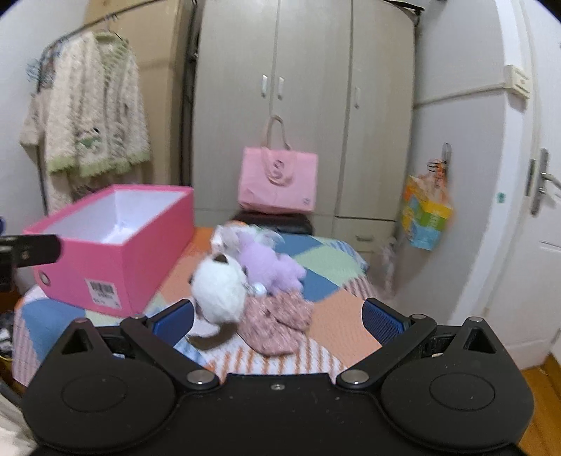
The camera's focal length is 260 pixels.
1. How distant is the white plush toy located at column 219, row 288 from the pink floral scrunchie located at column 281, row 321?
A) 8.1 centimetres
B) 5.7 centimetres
A) 8.1 centimetres
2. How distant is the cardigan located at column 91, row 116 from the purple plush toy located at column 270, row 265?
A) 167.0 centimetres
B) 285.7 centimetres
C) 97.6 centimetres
C) 97.6 centimetres
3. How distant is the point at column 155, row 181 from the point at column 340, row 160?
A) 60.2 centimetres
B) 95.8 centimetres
B) 95.8 centimetres
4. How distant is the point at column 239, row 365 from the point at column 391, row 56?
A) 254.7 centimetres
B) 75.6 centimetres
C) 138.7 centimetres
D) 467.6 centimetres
C) 138.7 centimetres
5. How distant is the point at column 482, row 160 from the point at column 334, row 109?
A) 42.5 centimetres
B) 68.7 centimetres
B) 68.7 centimetres
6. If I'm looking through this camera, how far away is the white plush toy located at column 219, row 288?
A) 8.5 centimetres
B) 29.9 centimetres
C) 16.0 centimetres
B) 29.9 centimetres
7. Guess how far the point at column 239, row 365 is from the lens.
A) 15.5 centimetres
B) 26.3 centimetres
B) 26.3 centimetres
